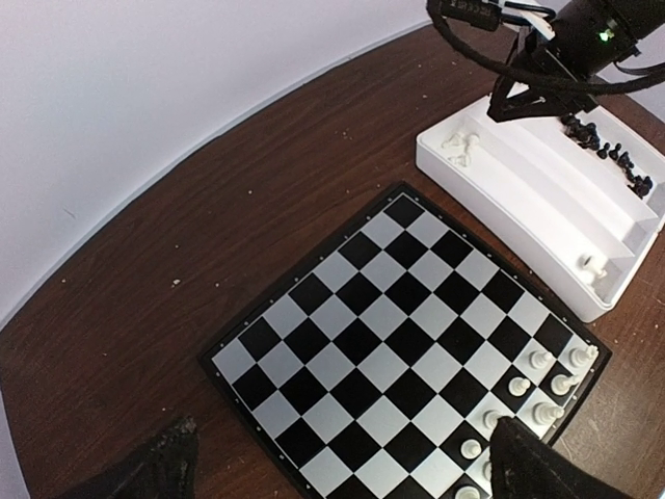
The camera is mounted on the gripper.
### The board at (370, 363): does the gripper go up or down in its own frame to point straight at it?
down

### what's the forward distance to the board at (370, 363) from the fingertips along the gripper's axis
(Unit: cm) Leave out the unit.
16.1

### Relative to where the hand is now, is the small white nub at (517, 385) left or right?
right

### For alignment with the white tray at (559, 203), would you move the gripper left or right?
right

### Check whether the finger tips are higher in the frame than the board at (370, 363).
no

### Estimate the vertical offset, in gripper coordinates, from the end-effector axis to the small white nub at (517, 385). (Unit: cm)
10.7 down

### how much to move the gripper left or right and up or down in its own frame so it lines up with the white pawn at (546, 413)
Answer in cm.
16.3 to the right / 12.2 down

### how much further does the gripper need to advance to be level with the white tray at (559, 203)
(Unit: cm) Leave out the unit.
27.1

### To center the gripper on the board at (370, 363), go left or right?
right

